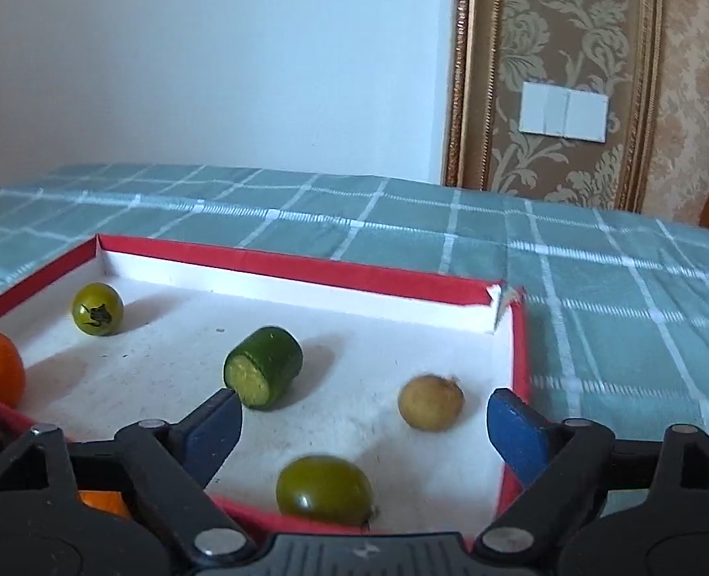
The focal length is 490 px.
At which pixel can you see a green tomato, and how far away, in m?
(324, 489), 0.165 m

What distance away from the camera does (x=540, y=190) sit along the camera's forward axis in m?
0.817

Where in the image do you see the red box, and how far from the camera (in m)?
(305, 270), 0.318 m

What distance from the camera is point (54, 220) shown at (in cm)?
47.4

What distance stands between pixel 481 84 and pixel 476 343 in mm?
582

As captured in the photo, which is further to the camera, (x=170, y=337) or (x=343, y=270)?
(x=343, y=270)

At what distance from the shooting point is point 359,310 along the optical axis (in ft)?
1.027

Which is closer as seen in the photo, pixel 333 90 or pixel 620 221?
pixel 620 221

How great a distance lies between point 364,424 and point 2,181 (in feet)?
3.442

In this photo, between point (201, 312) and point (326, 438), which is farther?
point (201, 312)

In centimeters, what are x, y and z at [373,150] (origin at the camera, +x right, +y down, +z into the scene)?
(3.4, -24.9, 86.6)

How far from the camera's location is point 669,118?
0.806 meters

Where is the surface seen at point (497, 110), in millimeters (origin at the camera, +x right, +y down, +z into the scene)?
(236, -294, 752)

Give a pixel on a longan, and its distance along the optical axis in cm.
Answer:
[431, 401], 21.6 cm

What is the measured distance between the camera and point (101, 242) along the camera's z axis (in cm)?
35.0

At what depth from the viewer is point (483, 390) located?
0.251 metres

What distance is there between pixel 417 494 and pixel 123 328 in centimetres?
21.0

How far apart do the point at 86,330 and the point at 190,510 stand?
0.824 feet

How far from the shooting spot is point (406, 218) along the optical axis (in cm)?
48.9

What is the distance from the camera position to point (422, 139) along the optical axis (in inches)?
33.75
